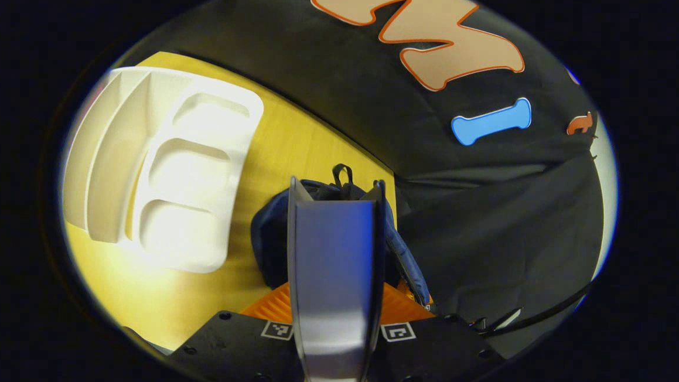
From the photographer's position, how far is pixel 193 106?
140mm

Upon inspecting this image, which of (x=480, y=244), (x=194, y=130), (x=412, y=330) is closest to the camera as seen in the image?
(x=412, y=330)

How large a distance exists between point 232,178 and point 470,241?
830mm

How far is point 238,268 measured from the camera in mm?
289

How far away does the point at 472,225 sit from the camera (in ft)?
1.930

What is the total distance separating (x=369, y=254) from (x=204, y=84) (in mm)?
252

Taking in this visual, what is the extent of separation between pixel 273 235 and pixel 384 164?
23.52 inches

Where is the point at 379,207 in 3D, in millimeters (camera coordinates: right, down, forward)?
(16, 8, 74)

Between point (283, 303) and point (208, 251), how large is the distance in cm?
11.5

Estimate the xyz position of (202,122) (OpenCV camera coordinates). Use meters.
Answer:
(-0.149, -0.087, 0.152)

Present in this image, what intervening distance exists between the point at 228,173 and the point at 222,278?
24.1cm

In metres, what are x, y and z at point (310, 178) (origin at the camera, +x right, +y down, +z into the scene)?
(-0.074, -0.036, 0.482)

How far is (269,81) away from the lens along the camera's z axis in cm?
38.0

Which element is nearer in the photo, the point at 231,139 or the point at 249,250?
the point at 231,139

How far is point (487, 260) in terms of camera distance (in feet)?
2.146

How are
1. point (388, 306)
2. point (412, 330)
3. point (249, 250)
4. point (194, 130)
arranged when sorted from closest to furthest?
point (412, 330) → point (388, 306) → point (194, 130) → point (249, 250)

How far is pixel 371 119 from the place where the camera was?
473 mm

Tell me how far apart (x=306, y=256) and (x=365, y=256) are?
0.077 ft

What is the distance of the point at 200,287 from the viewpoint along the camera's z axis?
22.0 cm

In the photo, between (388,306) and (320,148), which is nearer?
(388,306)

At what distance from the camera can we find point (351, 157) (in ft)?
2.057

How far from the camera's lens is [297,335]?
5.9 cm

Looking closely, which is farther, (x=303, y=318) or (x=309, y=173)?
(x=309, y=173)
